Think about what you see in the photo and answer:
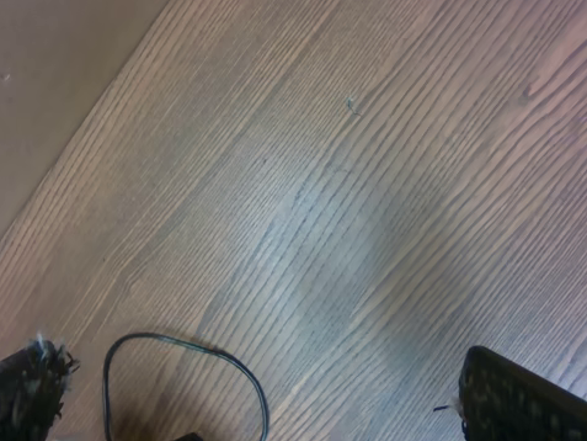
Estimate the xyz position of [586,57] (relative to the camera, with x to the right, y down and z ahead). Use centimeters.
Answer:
(27.2, -15.2, 38.6)

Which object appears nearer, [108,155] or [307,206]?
[307,206]

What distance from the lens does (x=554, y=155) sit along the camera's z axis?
0.383 meters

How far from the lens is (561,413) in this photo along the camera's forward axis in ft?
0.220

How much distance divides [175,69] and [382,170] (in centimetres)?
25.7

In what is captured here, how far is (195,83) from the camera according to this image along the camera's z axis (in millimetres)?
441

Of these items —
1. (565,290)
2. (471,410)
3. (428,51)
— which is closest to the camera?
(471,410)

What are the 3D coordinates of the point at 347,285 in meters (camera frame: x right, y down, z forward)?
(0.053, 0.064, 0.401)

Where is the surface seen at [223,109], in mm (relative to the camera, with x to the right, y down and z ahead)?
(-77, -122, 433)

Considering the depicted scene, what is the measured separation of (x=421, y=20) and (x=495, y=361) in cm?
40.9

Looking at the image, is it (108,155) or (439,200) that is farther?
(108,155)

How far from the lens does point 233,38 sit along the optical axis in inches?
17.25

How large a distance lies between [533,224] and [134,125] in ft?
1.393

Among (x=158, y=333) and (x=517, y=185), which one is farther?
(x=158, y=333)

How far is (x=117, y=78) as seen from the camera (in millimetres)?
456

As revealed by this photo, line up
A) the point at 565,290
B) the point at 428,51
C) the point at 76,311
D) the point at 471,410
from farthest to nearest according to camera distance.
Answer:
the point at 76,311 > the point at 428,51 > the point at 565,290 > the point at 471,410

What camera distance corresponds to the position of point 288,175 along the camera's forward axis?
16.43 inches

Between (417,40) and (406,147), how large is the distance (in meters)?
0.111

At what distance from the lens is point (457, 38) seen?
1.324ft

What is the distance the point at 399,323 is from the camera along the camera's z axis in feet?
1.283

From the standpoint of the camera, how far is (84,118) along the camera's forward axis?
18.04 inches

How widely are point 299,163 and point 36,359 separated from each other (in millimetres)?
352

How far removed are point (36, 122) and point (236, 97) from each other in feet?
0.716
